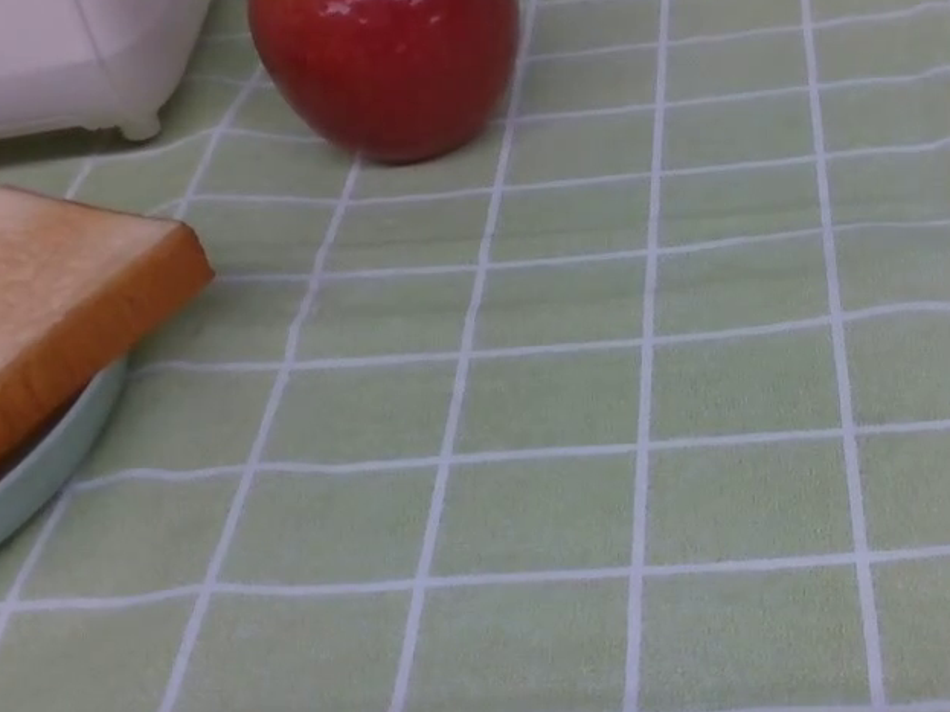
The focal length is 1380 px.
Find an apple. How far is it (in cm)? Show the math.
Location: (385, 23)
Endpoints: (252, 35), (520, 35)
Span in the image = 520 - 252 = 268 px
Actual span ≈ 7.8 cm
Distance from the camera = focal length · actual span / span in the image = 1380 · 7.8 / 268 = 40.2 cm
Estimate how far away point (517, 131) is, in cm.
43.2
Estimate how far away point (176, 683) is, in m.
0.294
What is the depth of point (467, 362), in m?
0.356
